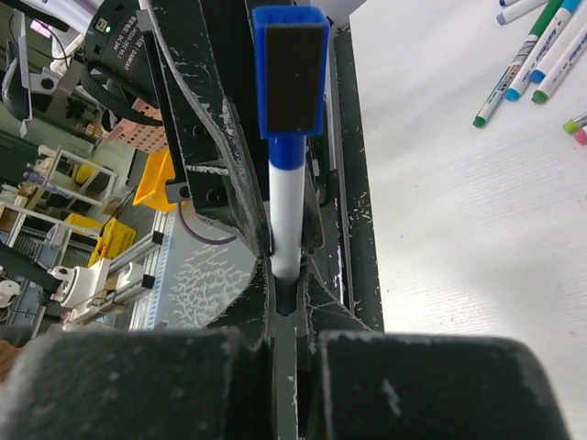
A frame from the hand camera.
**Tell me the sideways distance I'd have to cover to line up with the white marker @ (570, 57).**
24.7 centimeters to the right

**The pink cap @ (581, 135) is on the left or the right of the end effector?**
right

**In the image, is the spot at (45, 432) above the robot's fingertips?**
no

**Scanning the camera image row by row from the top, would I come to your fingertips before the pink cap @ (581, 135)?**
no

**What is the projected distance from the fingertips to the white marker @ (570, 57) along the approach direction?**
22.8 centimeters

